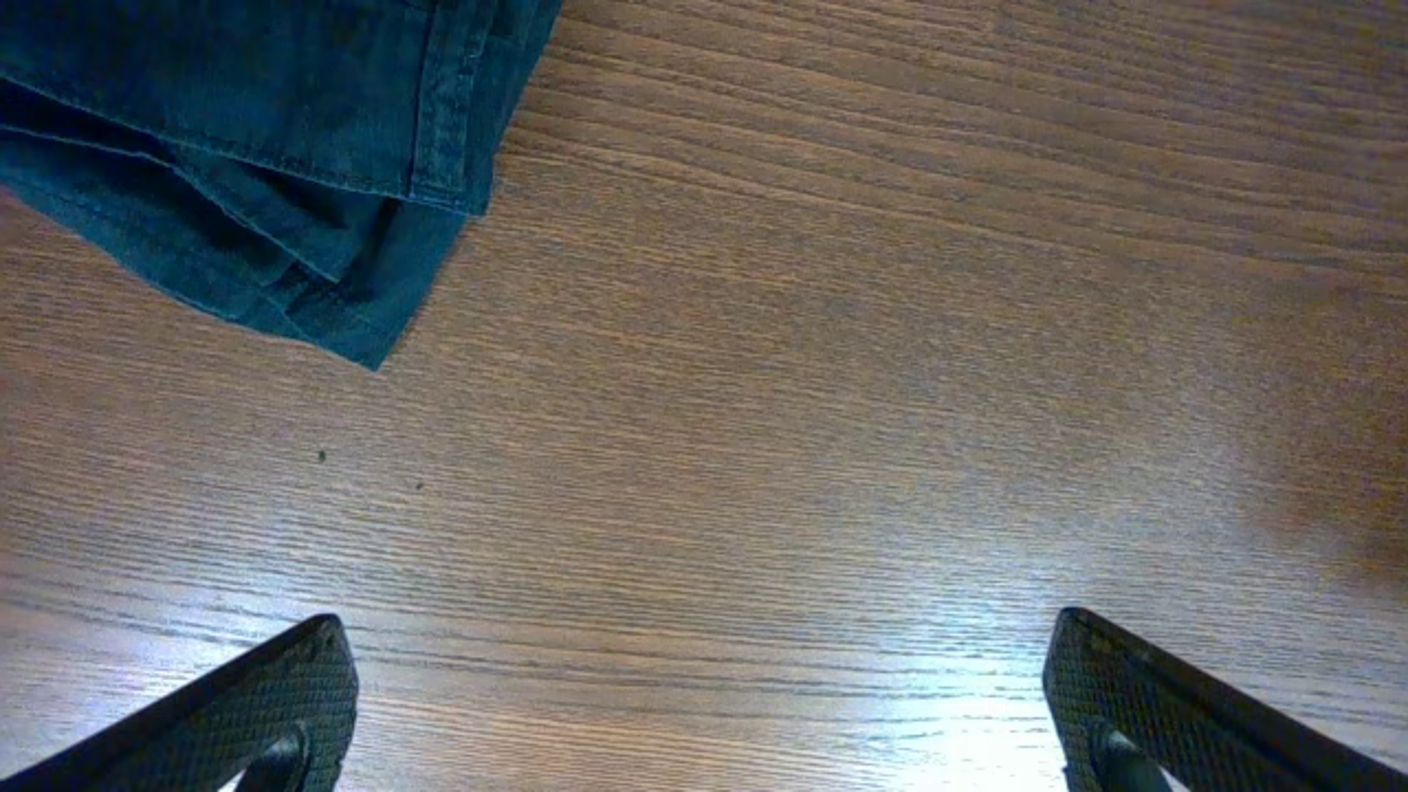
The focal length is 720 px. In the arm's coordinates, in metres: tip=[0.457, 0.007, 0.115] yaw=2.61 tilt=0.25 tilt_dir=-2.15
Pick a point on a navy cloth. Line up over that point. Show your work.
Navy cloth: at (256, 139)
Where the gripper would land: (697, 427)
Offset right in the picture ≈ -0.100 m
Offset up in the picture ≈ 0.076 m
Picture right, in the arm's axes = (cos(yaw), sin(yaw)) = (cos(2.61), sin(2.61)) = (-0.862, 0.507)
Picture up, in the arm's axes = (-sin(yaw), cos(yaw)) = (-0.507, -0.862)
Move = offset right · picture right + offset up · picture up = -0.100 · (-0.862, 0.507) + 0.076 · (-0.507, -0.862) = (0.048, -0.116) m
Goal = tip + move = (0.457, 0.007) + (0.048, -0.116) = (0.505, -0.109) m
Length of the move = √(0.048² + (-0.116)²) = 0.126 m
Lined up already (within 0.02 m)? 0.126 ≥ 0.02, so no
